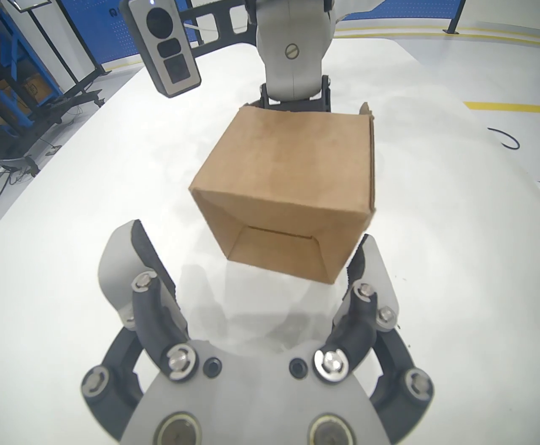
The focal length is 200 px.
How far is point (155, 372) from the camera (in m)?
0.119
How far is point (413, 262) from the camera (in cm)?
14.4
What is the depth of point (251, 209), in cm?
10.2
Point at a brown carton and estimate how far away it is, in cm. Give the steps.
Location: (286, 176)
Edge pixels: (188, 188), (374, 195)
Size in pixels = √((374 − 188)² + (195 − 188)²) = 186 px
Actual size ≈ 8.6 cm
Depth = focal length × actual size / size in pixels = 200 × 8.6 / 186 = 9.2 cm
